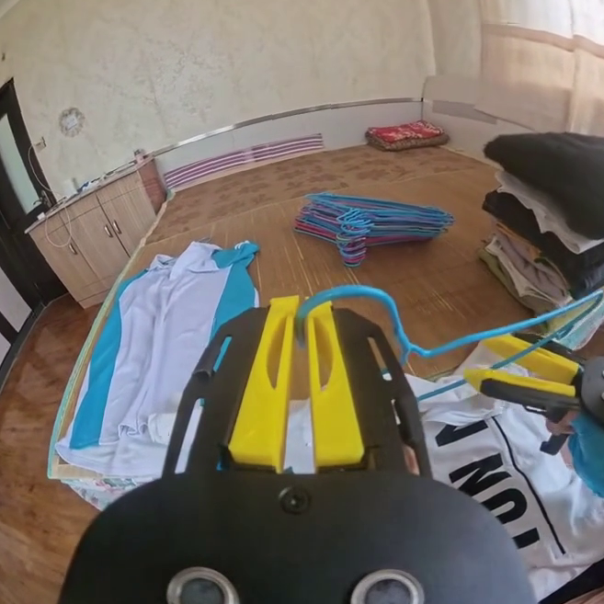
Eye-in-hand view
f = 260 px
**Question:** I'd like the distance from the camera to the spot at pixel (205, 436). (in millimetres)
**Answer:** 64 millimetres

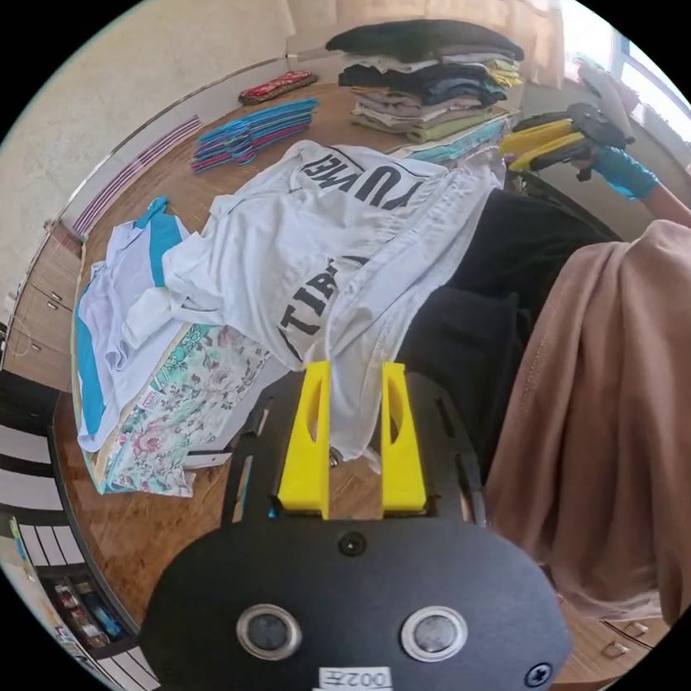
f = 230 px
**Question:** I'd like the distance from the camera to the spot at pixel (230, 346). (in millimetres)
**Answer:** 440 millimetres

